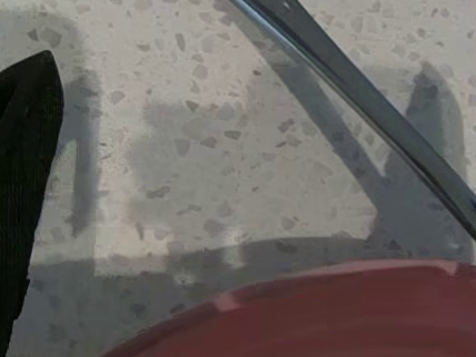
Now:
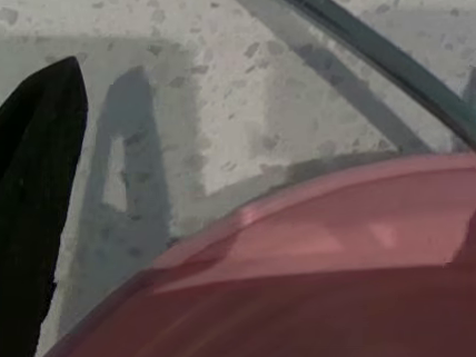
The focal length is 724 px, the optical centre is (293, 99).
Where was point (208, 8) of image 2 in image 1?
[250, 74]
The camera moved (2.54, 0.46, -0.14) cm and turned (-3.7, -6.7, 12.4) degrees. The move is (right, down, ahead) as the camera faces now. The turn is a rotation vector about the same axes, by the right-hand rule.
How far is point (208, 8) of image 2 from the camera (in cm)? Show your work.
In image 1: (250, 74)
Lens distortion: small
With the camera's turn undone = (250, 74) rotated by (3.7, 6.7, -12.4) degrees = (325, 28)
Disparity in x = 325 - 208 = 117 px
Pixels from centre = 325 - 293 = 32 px
Depth = (focal length * move right - pixels from centre * move ahead) / disparity = (724 * 2.54 - 32 * (-0.14)) / 117 = (1838.96 - (-4.48)) / 117 = 1843.44 / 117 = 15.8 cm
